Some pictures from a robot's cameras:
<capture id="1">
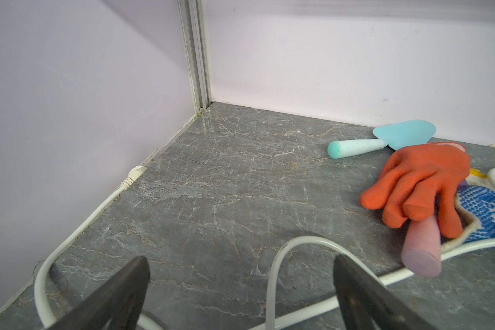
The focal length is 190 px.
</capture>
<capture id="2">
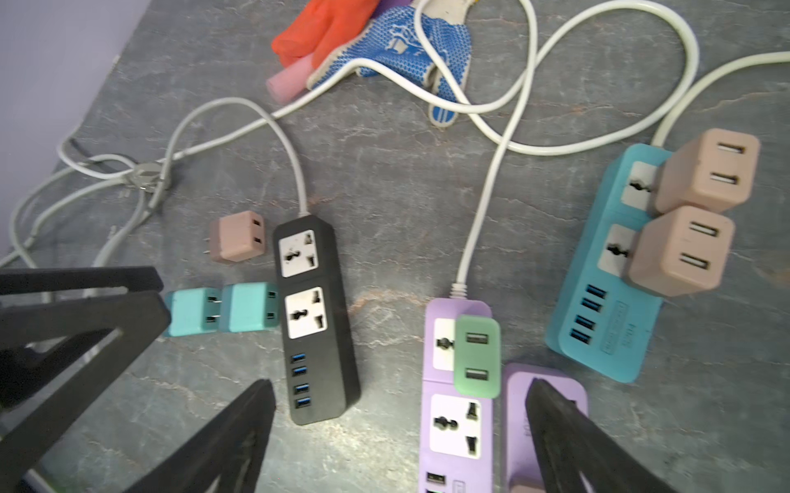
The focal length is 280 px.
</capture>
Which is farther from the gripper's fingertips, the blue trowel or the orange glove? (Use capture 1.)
the blue trowel
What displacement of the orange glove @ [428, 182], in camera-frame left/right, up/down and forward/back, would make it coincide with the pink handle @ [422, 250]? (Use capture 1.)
left by 53 millimetres, down by 51 millimetres, back by 46 millimetres
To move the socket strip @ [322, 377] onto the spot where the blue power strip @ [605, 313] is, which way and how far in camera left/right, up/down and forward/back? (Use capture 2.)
right by 201 millimetres, up by 55 millimetres, back by 31 millimetres
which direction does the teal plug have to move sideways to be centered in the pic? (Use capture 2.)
right
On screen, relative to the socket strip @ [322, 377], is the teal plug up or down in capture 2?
up
